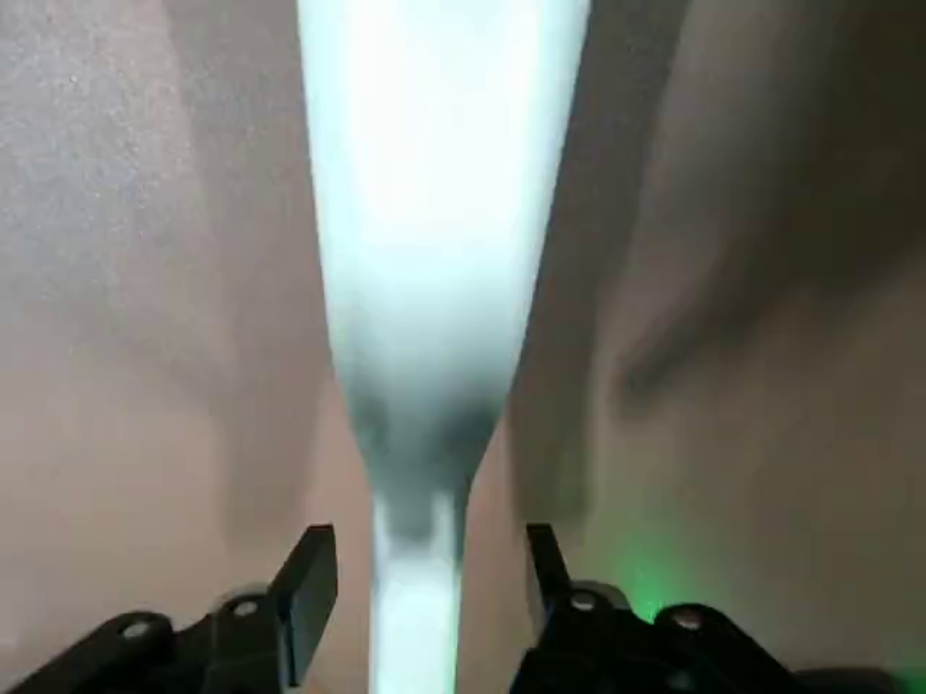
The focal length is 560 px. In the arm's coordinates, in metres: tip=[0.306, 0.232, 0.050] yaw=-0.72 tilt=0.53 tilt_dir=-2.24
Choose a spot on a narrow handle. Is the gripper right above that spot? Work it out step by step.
Narrow handle: at (415, 577)
Going straight down, the gripper lands at: (434, 545)
Gap right in the image ≈ -0.004 m
Gap up in the image ≈ 0.011 m (as if seen from straight overhead; perspective puts the point's pixel below the landing spot)
Image right, in the arm's axes = (cos(yaw), sin(yaw)) = (cos(-0.72), sin(-0.72)) = (0.752, -0.659)
Image up, in the arm's axes = (-sin(yaw), cos(yaw)) = (0.659, 0.752)
Move = gap right · image right + gap up · image up = -0.004 · (0.752, -0.659) + 0.011 · (0.659, 0.752) = (0.004, 0.011) m
Goal = tip + move = (0.306, 0.232) + (0.004, 0.011) = (0.310, 0.243) m
Length of the move = √(0.004² + 0.011²) = 0.012 m
Lined up (within 0.02 m)? 0.012 < 0.02, so yes
